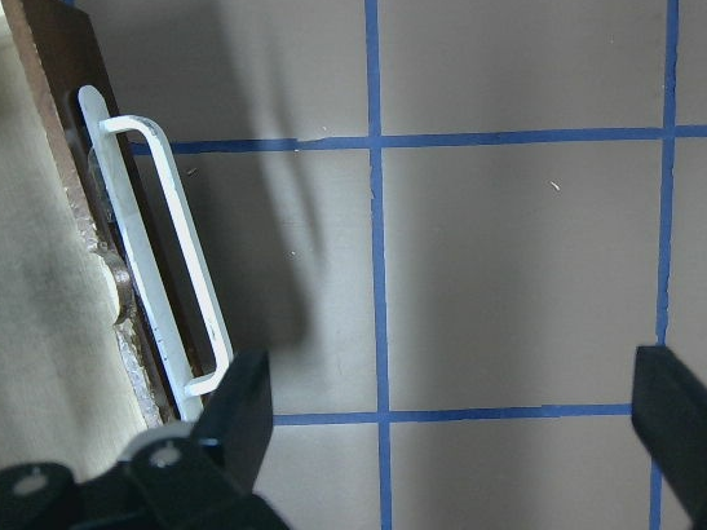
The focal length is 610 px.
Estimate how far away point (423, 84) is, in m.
0.480
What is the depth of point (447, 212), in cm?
49.5
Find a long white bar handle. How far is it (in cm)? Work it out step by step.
Position in the image: (102, 126)
Edges: (127, 256), (197, 234)
Apparent size = √((197 − 127)² + (256 − 234)²) = 73 px
Physical size ≈ 4.0 cm
Distance from the camera = focal length × physical size ÷ apparent size = 610 × 4.0 ÷ 73 = 33.4 cm
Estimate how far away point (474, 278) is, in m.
0.503
